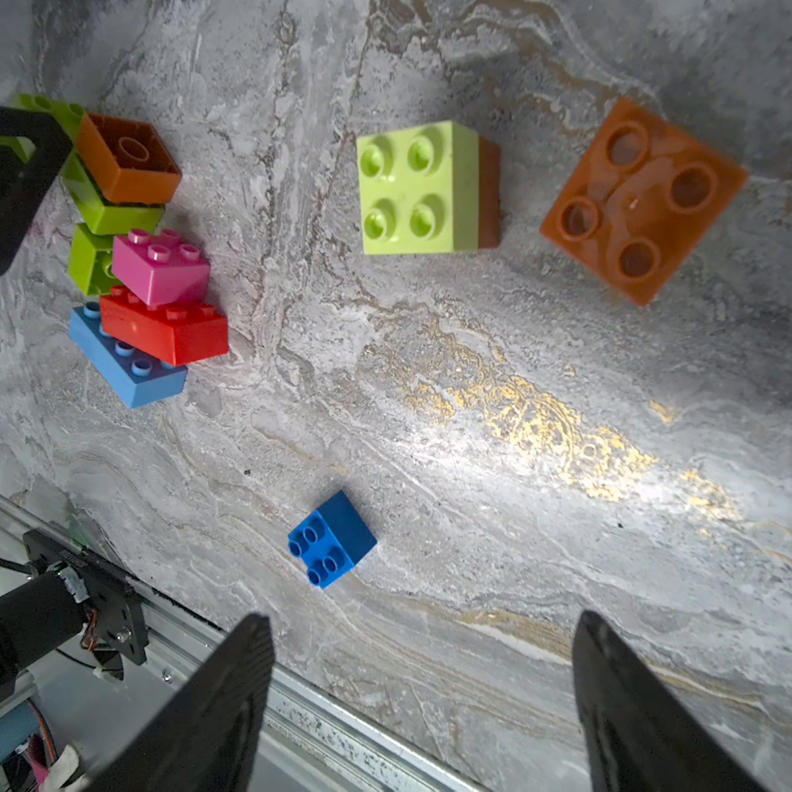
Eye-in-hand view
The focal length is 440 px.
Input: Should the robot shift its gripper right or left to make more space between the gripper and the blue lego brick located at (x=146, y=381)?
A: right
B: left
Output: A
Input: Horizontally in the image, is the blue lego brick located at (x=146, y=381) on the left or the right of the square lime green brick located at (x=419, y=166)?
A: left
B: right
Output: A
Input: vertically in the picture, does the blue lego brick located at (x=146, y=381) go down or up to reach the square lime green brick located at (x=419, y=166)?
A: down
B: up
Output: B
Input: Would the gripper's fingertips be past the blue lego brick located at (x=146, y=381) after a 100 millimetres push forward?
A: No
B: Yes
Output: A
